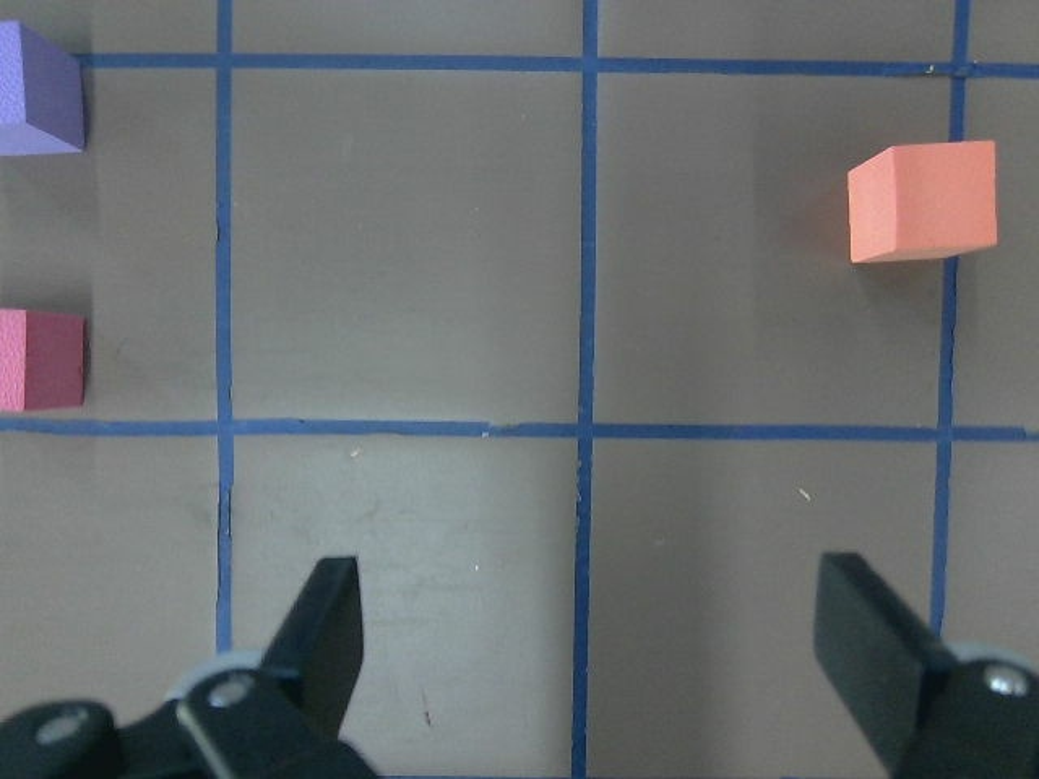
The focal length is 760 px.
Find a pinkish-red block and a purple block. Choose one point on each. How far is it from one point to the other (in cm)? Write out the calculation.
Pinkish-red block: pixel (41, 344), depth: about 46.3 cm
Purple block: pixel (41, 85), depth: about 45.3 cm
Gap across the image: about 15.5 cm
Depth gap = 46.3 - 45.3 = 1.0 cm
Straight-line distance = sqrt(gap across the image^2 + depth gap^2) = sqrt(15.5^2 + 1.0^2) = 15.5 cm
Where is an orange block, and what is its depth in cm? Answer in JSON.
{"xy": [921, 198], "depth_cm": 43.9}
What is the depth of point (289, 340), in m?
0.502
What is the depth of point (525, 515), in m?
0.507
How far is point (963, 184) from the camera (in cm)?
43.9
